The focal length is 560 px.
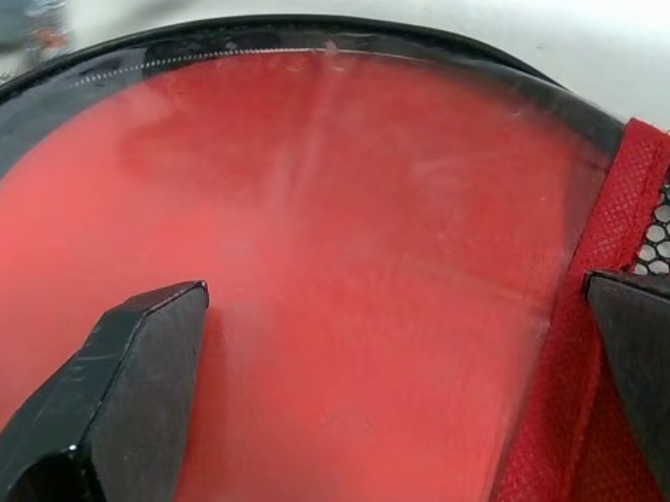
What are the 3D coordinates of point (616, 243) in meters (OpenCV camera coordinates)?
(0.056, -0.001, 0.110)

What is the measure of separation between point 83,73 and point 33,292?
7.6 centimetres

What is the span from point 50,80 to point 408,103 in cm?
10.1

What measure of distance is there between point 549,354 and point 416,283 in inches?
1.11

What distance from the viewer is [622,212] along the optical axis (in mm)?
113

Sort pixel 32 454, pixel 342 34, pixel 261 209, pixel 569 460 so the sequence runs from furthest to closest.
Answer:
pixel 342 34, pixel 261 209, pixel 569 460, pixel 32 454

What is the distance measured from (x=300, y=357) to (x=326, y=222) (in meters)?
0.033

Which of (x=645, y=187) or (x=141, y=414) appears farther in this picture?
(x=645, y=187)

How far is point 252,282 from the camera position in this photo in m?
0.114

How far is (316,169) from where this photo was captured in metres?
0.134

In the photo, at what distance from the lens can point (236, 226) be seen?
12.4 centimetres

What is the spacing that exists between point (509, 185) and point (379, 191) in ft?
0.098

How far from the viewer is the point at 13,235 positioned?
124mm

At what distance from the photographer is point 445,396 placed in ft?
0.325

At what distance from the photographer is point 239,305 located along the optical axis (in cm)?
11.1

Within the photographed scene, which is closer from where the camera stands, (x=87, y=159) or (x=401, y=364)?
(x=401, y=364)

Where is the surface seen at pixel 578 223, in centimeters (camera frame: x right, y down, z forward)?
(5.2, -0.6, 11.8)

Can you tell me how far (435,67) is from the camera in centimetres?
15.8

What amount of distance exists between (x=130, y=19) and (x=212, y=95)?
0.307 feet

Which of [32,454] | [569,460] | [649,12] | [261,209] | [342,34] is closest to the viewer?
[32,454]

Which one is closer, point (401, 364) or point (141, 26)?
point (401, 364)

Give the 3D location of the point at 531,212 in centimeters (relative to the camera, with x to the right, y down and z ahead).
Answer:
(4.3, -0.8, 12.2)

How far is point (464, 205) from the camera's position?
4.93 inches
